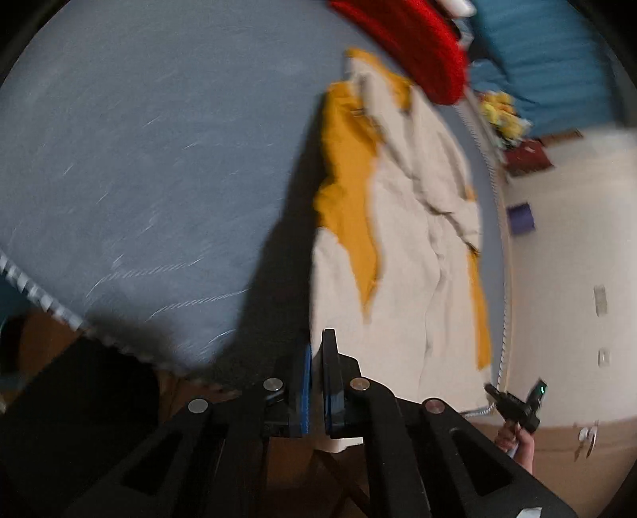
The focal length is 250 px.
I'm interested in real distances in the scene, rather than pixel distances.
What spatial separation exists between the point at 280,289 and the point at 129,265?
0.139 metres

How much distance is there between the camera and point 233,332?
0.197 meters

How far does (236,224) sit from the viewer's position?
21.7 cm

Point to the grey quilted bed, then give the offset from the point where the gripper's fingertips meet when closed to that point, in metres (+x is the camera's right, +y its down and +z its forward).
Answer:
(139, 140), offset (-0.159, -0.152, 0.025)

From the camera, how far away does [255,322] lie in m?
0.210

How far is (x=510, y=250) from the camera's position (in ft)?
3.453

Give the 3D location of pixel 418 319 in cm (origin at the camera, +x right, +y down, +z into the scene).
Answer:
(14.6, 7.1, 32.8)

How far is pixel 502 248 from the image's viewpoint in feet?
3.496

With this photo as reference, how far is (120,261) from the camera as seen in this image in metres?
0.143

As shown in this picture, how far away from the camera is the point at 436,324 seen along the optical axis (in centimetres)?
37.5

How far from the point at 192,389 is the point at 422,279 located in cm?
32.9

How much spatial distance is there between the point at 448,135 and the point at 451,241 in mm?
286

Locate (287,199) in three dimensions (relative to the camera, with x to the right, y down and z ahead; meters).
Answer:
(-0.031, -0.074, 0.251)

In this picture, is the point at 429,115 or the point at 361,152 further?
the point at 429,115

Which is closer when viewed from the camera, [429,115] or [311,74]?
[311,74]

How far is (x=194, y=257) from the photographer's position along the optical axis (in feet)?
0.618

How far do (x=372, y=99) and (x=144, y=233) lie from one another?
1.250 feet
